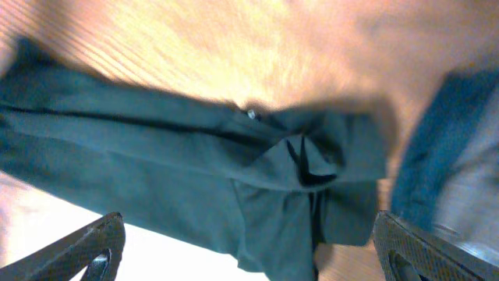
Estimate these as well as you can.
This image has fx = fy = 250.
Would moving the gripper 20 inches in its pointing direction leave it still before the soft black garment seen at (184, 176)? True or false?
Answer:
False
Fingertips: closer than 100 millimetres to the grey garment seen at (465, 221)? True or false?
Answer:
False
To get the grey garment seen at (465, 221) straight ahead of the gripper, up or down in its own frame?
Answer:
Down
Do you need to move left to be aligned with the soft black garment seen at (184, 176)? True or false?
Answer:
True
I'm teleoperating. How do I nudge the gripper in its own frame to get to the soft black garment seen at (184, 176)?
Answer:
3.4 inches left, 4.6 inches down, 8.6 inches forward
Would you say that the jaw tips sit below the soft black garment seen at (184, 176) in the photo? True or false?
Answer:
True
